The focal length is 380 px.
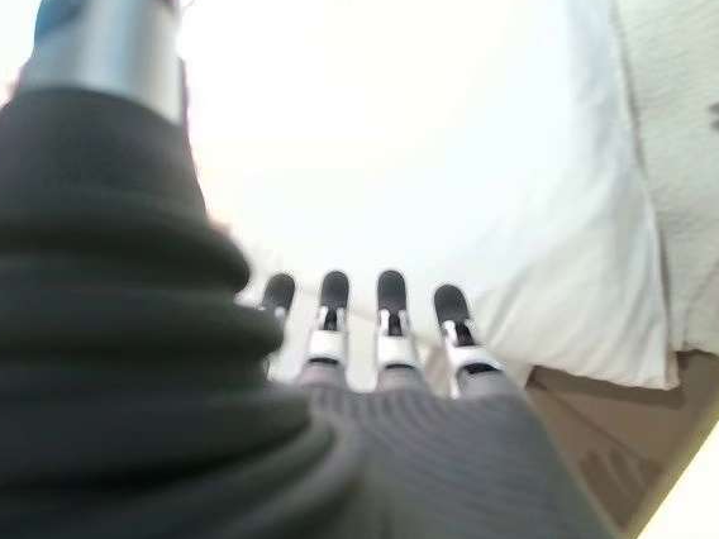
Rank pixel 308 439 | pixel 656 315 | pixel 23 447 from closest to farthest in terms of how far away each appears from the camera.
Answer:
pixel 23 447, pixel 308 439, pixel 656 315

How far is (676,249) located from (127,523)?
19.59 inches

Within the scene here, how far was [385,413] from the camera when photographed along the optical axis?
0.084 metres

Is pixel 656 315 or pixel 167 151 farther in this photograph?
pixel 656 315

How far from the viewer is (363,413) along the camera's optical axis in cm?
8.4

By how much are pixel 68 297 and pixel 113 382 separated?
0.48 inches

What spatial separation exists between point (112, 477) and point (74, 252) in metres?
0.029

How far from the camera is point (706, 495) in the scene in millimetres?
477

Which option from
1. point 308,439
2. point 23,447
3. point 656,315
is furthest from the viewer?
point 656,315

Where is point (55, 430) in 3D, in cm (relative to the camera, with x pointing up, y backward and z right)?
(-1.9, -4.2, -3.6)

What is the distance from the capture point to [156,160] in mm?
58

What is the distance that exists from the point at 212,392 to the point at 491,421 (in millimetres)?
61

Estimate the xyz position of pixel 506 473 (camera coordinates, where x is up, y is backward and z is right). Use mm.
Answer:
(-38, -72, 27)

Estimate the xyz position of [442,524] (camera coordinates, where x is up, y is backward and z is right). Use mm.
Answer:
(-41, -61, 13)

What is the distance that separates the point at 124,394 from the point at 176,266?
20mm

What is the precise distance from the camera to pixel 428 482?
0.222ft

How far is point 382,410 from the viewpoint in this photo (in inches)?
3.34

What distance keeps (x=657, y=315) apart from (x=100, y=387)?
1.504 ft

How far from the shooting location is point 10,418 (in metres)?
0.042

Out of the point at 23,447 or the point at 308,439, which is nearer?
the point at 23,447

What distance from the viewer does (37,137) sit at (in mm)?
49

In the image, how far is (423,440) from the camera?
0.253 ft
